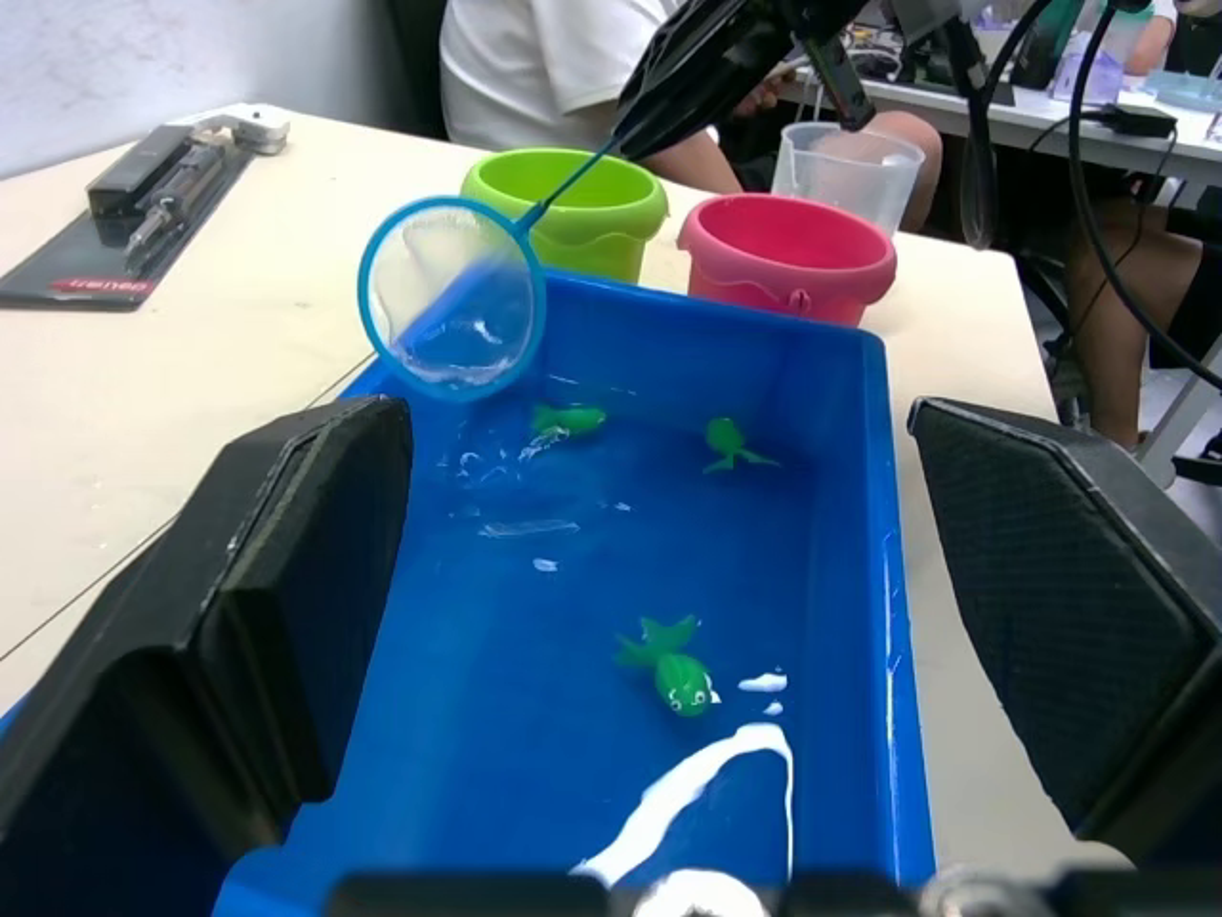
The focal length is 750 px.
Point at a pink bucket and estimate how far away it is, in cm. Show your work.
Location: (816, 281)
Opposite edges: (680, 234), (893, 276)
Size in the image = √((893 − 680)² + (276 − 234)²) = 217 px
Actual size ≈ 10.9 cm
Depth = focal length × actual size / size in the image = 750 × 10.9 / 217 = 37.7 cm
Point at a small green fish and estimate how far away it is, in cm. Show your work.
Location: (575, 421)
Opposite edges: (533, 419), (604, 422)
Size in the image = √((604 − 533)² + (422 − 419)²) = 71 px
Actual size ≈ 3.4 cm
Depth = focal length × actual size / size in the image = 750 × 3.4 / 71 = 35.9 cm
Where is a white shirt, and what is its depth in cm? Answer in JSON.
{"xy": [524, 62], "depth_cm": 86.5}
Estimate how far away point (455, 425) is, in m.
0.339
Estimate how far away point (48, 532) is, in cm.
30.6
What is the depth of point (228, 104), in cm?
77.0
